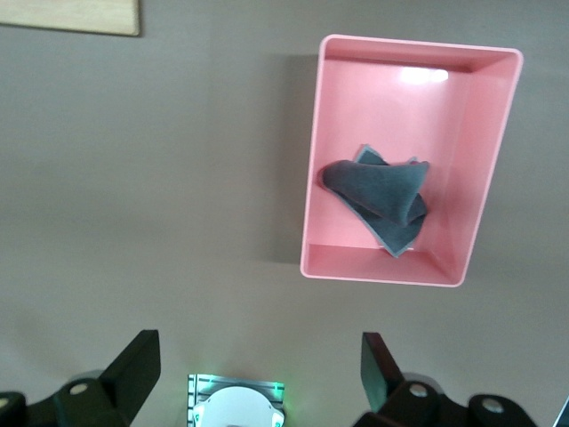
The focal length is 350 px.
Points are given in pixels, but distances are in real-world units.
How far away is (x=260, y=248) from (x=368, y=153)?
0.239 metres

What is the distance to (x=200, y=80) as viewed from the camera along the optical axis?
51.2 cm

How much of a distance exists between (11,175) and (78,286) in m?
0.218

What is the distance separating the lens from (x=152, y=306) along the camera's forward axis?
2.092 feet

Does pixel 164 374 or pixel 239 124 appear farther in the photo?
pixel 164 374

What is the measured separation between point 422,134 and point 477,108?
81mm

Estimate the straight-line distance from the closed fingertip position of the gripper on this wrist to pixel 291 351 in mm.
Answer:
542

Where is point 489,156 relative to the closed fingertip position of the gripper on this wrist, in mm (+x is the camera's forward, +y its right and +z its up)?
(288, 279, 138)

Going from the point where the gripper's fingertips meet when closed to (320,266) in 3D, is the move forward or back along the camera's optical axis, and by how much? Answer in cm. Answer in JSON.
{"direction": "forward", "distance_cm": 36.2}

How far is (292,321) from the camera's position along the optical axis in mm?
644

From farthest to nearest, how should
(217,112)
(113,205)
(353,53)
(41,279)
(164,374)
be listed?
(164,374) > (41,279) > (113,205) > (217,112) > (353,53)

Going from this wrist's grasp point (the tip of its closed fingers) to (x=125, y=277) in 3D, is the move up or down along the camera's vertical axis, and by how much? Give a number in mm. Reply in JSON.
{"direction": "down", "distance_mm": 53}

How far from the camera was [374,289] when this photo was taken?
62.0 cm

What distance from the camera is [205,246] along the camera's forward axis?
59.7cm

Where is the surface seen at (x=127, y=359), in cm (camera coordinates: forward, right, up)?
(12.2, -5.7, -5.2)

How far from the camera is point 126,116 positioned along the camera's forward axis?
529mm

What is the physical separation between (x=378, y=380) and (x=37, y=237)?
0.668m

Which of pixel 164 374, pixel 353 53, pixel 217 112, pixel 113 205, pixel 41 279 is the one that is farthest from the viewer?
pixel 164 374

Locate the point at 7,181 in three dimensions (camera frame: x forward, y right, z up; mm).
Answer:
(565, -463, 56)

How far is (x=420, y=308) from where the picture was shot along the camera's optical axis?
2.068 ft

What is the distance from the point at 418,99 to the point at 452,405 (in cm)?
49.4

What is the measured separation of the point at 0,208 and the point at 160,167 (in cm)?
29.2

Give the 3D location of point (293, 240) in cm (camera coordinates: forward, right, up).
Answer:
(59.2, 1.2, -4.4)

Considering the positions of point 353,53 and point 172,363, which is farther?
point 172,363

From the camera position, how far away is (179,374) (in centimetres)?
68.8

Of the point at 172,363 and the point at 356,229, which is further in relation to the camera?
the point at 172,363

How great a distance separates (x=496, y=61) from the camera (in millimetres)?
441
